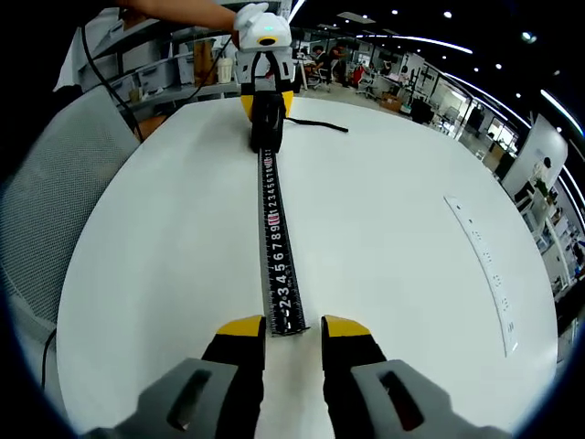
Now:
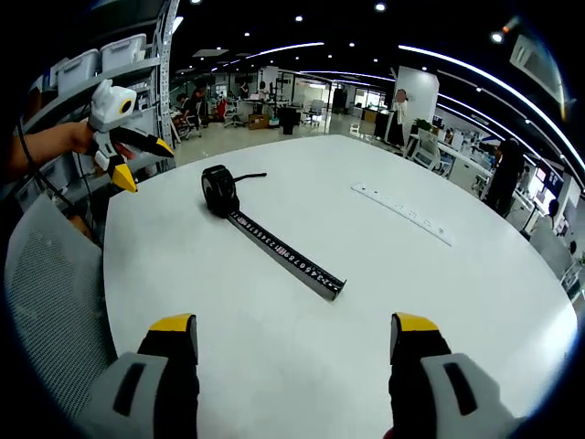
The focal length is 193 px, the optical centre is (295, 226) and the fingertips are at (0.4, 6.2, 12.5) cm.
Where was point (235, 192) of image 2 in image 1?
[280, 126]
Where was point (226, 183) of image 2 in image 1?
[267, 108]
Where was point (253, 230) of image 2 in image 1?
[268, 178]
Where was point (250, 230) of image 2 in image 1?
[266, 175]
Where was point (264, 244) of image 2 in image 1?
[264, 199]
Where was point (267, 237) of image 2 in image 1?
[274, 193]
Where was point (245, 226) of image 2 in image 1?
[265, 169]
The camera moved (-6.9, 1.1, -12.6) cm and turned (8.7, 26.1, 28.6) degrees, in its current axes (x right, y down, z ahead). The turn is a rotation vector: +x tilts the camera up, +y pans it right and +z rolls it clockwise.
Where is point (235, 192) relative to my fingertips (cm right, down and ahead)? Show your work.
Same point in image 1: (280, 126)
Lens distortion: small
Corrected for the turn = (280, 126) rotated by (-8.7, -26.1, -28.6) degrees = (140, 189)
Parallax in x = 140 - 235 = -95 px
Pixels from centre = 140 - 295 = -155 px
Depth = (focal length × move right - pixels from centre × move ahead) / parallax = (193 × (-6.9) - (-155) × (-12.6)) / (-95) = (-1331.7 - 1953) / (-95) = -3284.7 / (-95) = 34.6 cm
Right of the camera ≈ -11.2 cm
Down from the camera ≈ -6.3 cm
From the fingertips = (right, down, depth) - fingertips = (-11.2, -6.3, 34.6) - (0.4, 6.2, 12.5) = (-11.6, -12.5, 22.1) cm
Would closing now pinch that exact spot? no
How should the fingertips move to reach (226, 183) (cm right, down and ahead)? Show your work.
Same point in image 1: (267, 108)
Lens distortion: noticeable, but triangulation still works here
Corrected for the turn = (267, 108) rotated by (-8.7, -26.1, -28.6) degrees = (112, 175)
Parallax in x = 112 - 226 = -114 px
Pixels from centre = 112 - 295 = -183 px
Depth = (focal length × move right - pixels from centre × move ahead) / parallax = (193 × (-6.9) - (-183) × (-12.6)) / (-114) = (-1331.7 - 2305.8) / (-114) = -3637.5 / (-114) = 31.9 cm
Right of the camera ≈ -12.2 cm
Down from the camera ≈ -7.5 cm
From the fingertips = (right, down, depth) - fingertips = (-12.2, -7.5, 31.9) - (0.4, 6.2, 12.5) = (-12.6, -13.7, 19.4) cm
Would closing now pinch that exact spot? no
